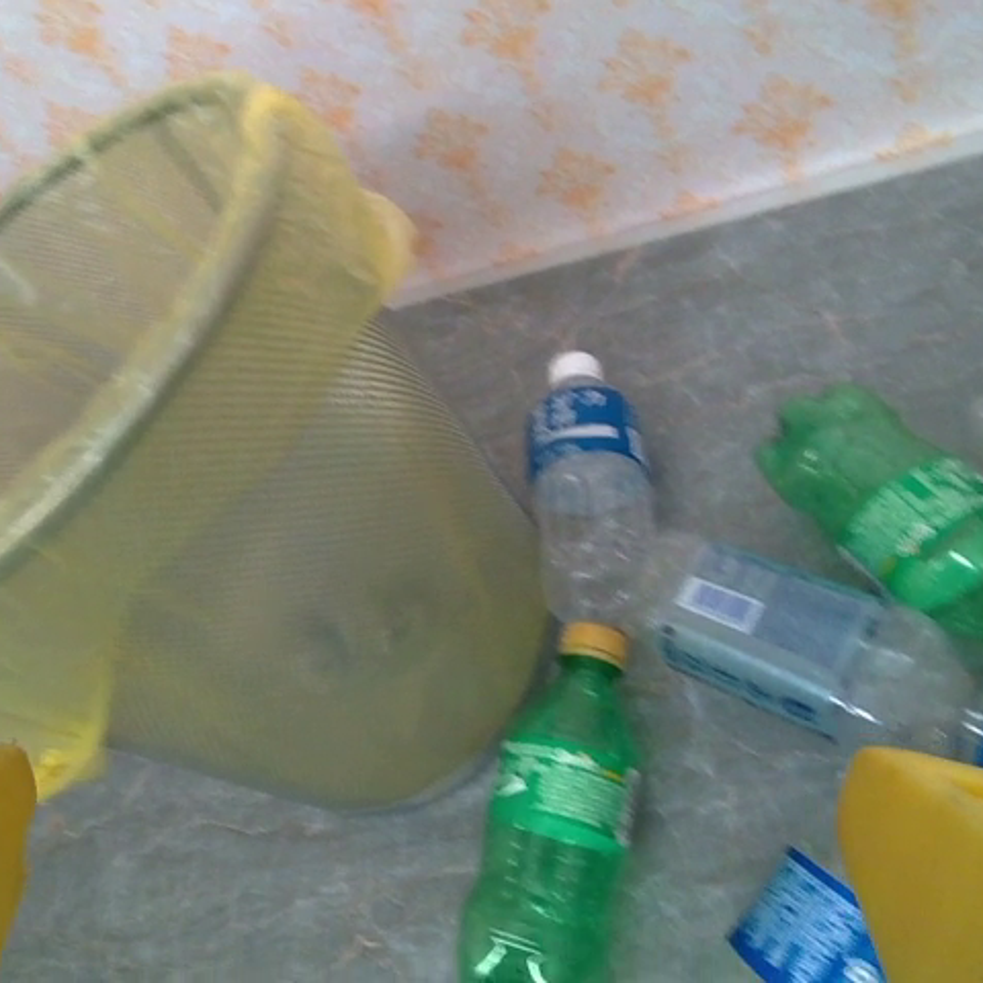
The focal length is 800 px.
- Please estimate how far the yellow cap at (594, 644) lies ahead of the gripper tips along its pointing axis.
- About 234mm
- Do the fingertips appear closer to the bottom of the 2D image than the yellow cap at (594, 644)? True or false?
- True
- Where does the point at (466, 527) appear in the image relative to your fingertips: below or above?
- Above
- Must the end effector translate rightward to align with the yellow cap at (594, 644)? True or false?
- True
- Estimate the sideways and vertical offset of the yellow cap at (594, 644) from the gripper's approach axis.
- Right by 73mm / down by 157mm
